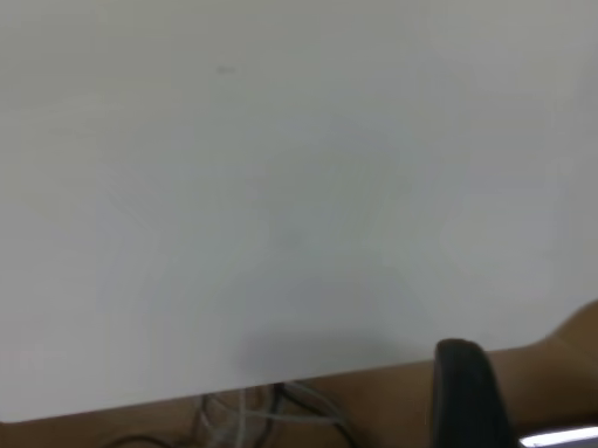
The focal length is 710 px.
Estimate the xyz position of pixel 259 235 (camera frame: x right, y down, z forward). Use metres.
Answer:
(-0.029, 0.008, 0.519)

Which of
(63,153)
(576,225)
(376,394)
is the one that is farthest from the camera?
(376,394)

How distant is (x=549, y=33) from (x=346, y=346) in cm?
26.7

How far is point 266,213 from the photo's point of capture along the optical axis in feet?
1.71

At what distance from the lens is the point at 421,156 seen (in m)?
0.51

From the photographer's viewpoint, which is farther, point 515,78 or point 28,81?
point 28,81

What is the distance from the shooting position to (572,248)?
0.49 meters

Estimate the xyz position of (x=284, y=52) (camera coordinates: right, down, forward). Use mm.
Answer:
(-10, -127, 531)

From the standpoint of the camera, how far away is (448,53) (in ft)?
1.70

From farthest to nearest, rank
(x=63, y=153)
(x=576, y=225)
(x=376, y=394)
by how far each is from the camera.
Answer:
1. (x=376, y=394)
2. (x=63, y=153)
3. (x=576, y=225)

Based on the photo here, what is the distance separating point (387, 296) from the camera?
0.50 meters

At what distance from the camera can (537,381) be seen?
1.01 meters

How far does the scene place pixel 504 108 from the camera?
508 millimetres

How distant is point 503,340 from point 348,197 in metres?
0.15

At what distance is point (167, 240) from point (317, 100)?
5.90 inches

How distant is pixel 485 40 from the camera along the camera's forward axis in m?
0.52

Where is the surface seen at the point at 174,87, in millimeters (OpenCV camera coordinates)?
(-92, -102, 537)

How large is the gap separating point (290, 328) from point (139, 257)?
12.1 cm

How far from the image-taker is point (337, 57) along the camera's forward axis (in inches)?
20.71

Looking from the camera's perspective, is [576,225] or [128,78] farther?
[128,78]

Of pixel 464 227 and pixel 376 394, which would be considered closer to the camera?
pixel 464 227

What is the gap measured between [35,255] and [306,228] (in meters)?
0.20

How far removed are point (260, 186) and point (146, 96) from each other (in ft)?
0.36
